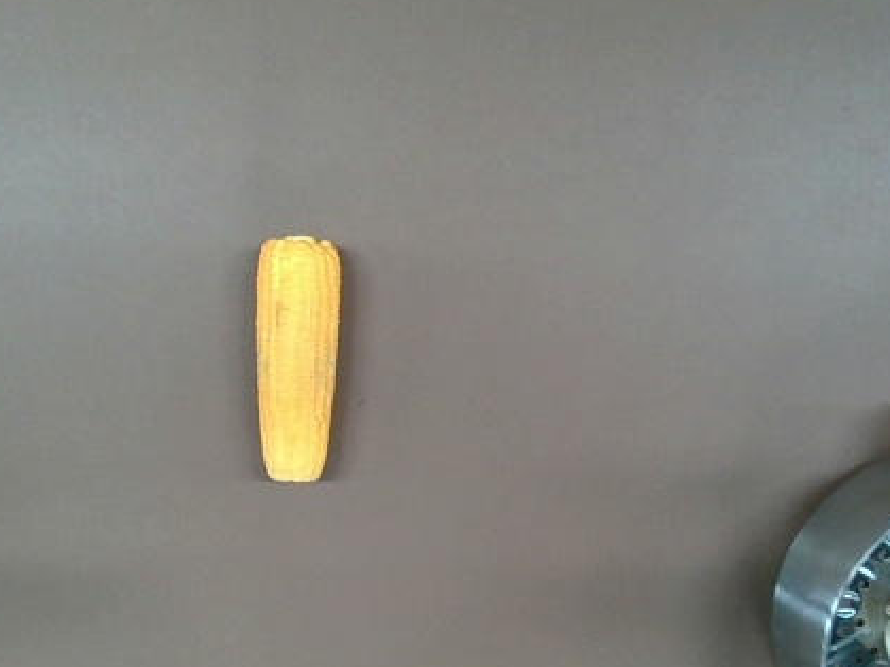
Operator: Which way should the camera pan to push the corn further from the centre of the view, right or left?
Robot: right
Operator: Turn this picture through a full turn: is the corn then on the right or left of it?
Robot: left
